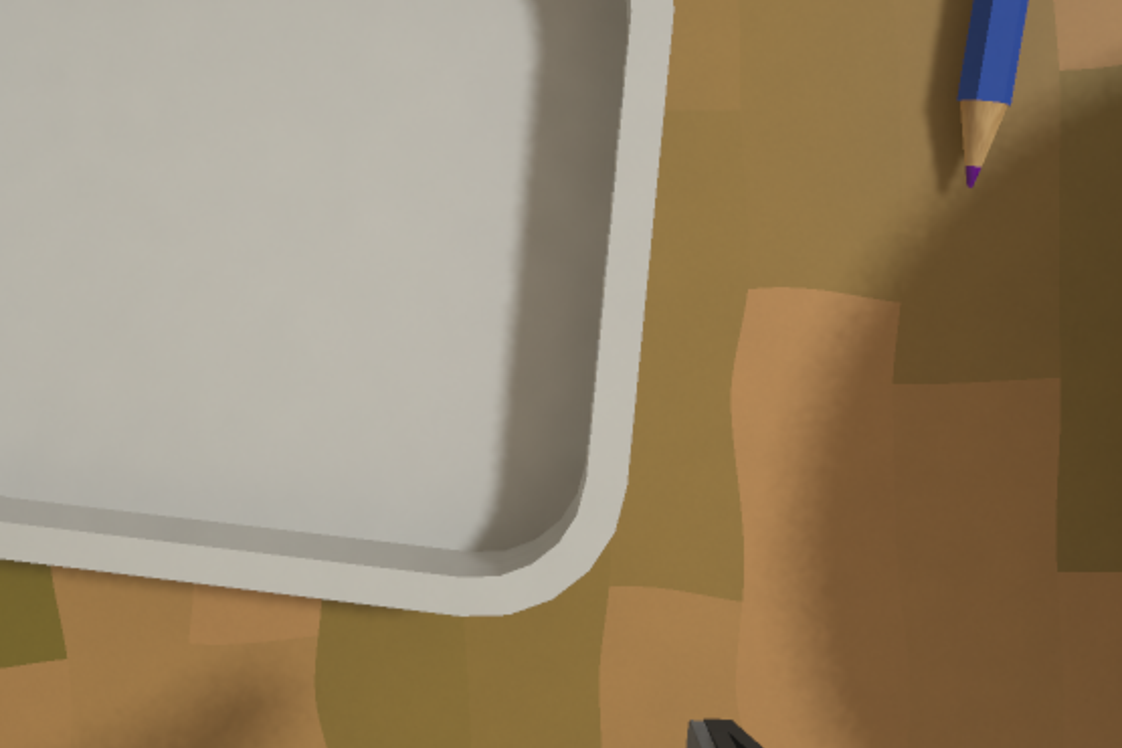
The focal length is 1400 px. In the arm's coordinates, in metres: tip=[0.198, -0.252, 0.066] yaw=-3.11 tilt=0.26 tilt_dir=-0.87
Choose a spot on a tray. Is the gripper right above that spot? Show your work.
Tray: at (255, 213)
Going straight down, the gripper lands at: (409, 593)
Gap right in the picture ≈ -0.030 m
Gap up in the picture ≈ 0.059 m
Picture right, in the arm's axes = (cos(yaw), sin(yaw)) = (cos(-3.11), sin(-3.11)) = (-1.000, -0.032)
Picture up, in the arm's axes = (-sin(yaw), cos(yaw)) = (0.032, -1.000)
Move = gap right × picture right + gap up × picture up = -0.030 × (-1.000, -0.032) + 0.059 × (0.032, -1.000) = (0.032, -0.058) m
New position = tip + move = (0.198, -0.252) + (0.032, -0.058) = (0.230, -0.310) m
Distance to move = √(0.032² + (-0.058)²) = 0.066 m
Lined up (within 0.02 m)? 0.066 ≥ 0.02, so no
